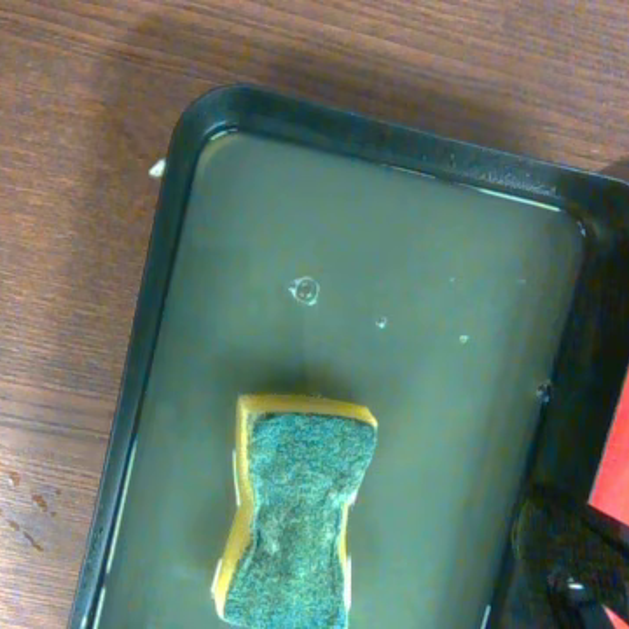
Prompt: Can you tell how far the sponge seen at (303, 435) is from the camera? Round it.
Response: 22 cm.

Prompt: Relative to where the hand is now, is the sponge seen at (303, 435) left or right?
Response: Right.

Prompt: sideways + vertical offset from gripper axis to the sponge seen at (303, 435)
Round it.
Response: Right: 3 cm, then down: 7 cm.

